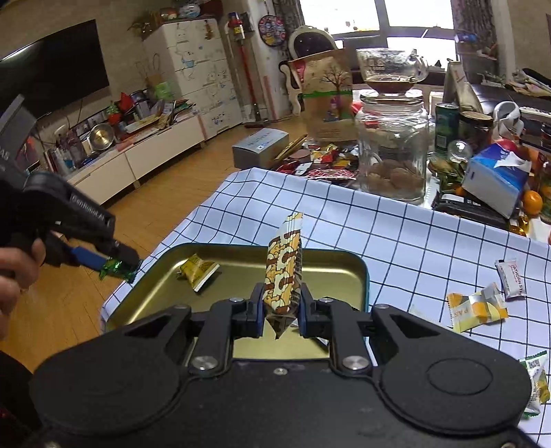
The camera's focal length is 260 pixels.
How far does point [279, 19] lie from the point of view of this shot? I need it in meters. Leave out the unit.
2.0
Of the two, point [365, 169] and point [241, 53], which one is farther back?
point [241, 53]
Does point [339, 316] lie farther from the camera than point [355, 161]? Answer yes or no.
No
How far away from the viewer does point [195, 145] sit? I need it in meters. Leave out the unit.
2.1
Is the separation between point [114, 97] and the camera under 0.8 m? Answer yes or no.
No
